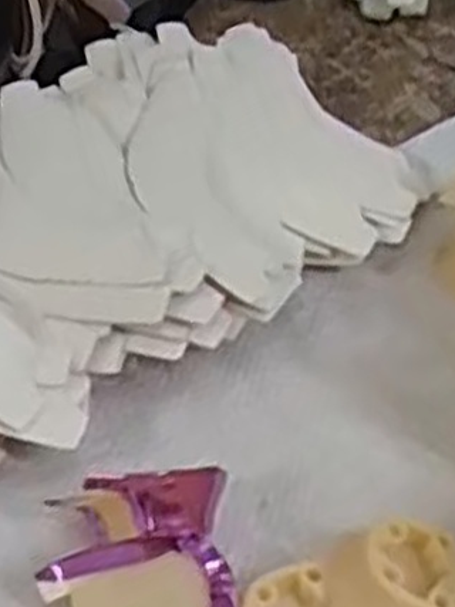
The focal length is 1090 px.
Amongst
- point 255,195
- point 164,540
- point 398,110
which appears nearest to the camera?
point 164,540

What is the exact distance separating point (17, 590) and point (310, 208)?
179 mm

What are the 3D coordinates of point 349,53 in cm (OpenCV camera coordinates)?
(6.4, -13.0, 55.7)

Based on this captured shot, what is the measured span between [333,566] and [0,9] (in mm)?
310

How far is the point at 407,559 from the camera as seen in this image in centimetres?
34.3

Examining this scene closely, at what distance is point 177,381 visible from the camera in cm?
40.7

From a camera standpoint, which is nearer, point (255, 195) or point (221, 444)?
point (221, 444)

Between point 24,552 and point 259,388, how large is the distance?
99mm

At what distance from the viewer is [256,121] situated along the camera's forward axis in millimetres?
458

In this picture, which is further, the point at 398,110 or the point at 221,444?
the point at 398,110

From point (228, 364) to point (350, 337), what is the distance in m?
0.051

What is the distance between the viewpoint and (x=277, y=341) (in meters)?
0.421

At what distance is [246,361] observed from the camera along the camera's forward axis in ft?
1.348

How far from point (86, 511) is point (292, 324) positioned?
112 millimetres

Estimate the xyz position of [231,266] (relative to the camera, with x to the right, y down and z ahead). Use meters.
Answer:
(0.001, -0.014, 0.397)

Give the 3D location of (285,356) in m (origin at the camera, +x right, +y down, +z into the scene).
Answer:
(0.022, 0.019, 0.416)

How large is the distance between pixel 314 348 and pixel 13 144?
0.139 metres

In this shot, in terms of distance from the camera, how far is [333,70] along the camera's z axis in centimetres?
54.7

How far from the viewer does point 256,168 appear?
0.440 metres

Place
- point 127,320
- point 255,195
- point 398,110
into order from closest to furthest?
point 127,320 → point 255,195 → point 398,110

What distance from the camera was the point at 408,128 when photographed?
1.681 feet

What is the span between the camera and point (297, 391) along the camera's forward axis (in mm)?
405
